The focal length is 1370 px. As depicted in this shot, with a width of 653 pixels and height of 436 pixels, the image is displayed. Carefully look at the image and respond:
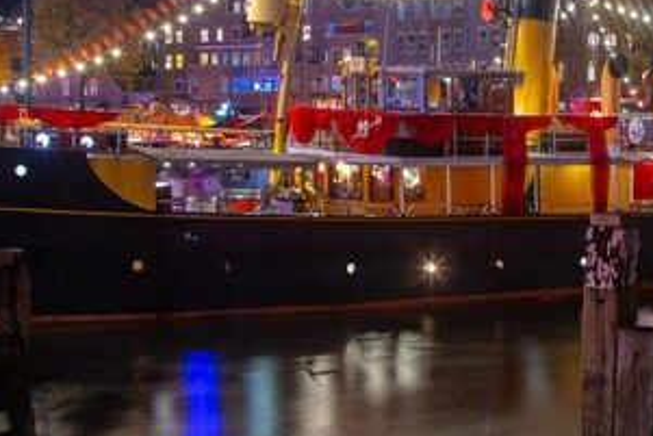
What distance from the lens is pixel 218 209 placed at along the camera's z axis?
28545 mm

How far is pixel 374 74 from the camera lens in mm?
30807

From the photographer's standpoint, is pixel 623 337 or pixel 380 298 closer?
pixel 623 337

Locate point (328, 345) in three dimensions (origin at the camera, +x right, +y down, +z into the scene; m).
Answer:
(0.05, 2.40, 25.91)

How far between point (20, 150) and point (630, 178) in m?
14.1

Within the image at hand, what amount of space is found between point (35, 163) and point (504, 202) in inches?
392

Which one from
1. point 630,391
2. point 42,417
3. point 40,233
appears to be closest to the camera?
point 630,391

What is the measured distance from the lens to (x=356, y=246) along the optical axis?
28.6m

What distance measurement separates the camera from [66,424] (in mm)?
20456

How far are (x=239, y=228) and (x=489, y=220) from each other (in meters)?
5.56

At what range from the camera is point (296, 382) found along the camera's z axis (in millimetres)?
23031

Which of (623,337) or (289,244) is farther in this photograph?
(289,244)

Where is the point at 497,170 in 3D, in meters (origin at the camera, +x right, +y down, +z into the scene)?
(3.77, -1.05, 29.99)

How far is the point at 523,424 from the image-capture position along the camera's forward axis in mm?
20116

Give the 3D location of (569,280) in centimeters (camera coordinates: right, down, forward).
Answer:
(548, 142, 3072)

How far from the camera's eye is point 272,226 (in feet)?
91.2

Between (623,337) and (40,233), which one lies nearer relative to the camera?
(623,337)

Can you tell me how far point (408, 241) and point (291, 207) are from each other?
2.58 meters

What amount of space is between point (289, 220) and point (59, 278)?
15.1ft

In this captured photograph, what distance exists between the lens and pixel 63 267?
2701 cm

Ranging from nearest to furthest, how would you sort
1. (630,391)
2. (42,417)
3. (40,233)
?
(630,391) → (42,417) → (40,233)

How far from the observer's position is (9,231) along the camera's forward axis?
26353 millimetres

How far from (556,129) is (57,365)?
12.9 metres
